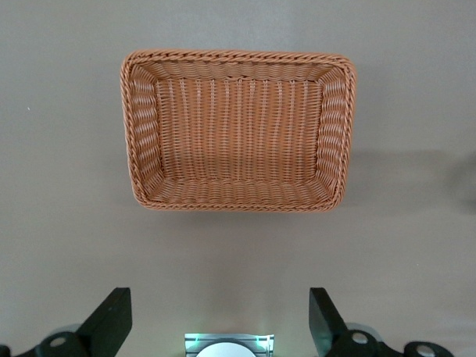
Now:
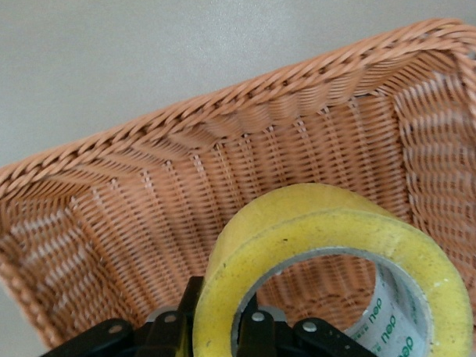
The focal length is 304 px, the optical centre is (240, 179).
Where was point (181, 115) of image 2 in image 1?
[236, 55]
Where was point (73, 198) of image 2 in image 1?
[158, 80]
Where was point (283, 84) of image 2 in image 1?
[278, 58]
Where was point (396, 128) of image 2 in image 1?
[321, 100]
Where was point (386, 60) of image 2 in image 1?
[320, 63]
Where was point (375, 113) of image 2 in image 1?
[314, 91]
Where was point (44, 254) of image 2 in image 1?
[140, 100]
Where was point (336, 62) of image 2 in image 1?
[301, 57]
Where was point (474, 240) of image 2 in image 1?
[336, 157]
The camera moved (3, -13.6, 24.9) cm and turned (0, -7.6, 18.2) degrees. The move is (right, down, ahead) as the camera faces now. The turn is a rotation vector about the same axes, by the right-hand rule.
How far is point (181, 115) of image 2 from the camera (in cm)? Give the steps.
Same point in image 1: (236, 55)
Lens distortion: small
Without the rotation = (236, 55) rotated by (0, 7.6, -18.2) degrees = (237, 56)
Parallax in y = 56 - 115 = -59 px
Pixels from centre = 56 - 179 = -123 px
Depth = (focal length * move down - pixels from centre * move ahead) / parallax = (304 * (-13.6) - (-123) * 24.9) / (-59) = (-4134.4 - (-3062.7)) / (-59) = -1071.7 / (-59) = 18.2 cm
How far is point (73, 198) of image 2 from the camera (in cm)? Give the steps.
Same point in image 1: (158, 80)
Lens distortion: small
Without the rotation = (158, 80) rotated by (0, 7.6, -18.2) degrees = (174, 107)
Parallax in x = 174 - 73 = 101 px
Pixels from centre = 174 - 240 = -66 px
Depth = (focal length * move right - pixels from centre * move ahead) / parallax = (304 * 3 - (-66) * 24.9) / 101 = (912 - (-1643.4)) / 101 = 2555.4 / 101 = 25.3 cm
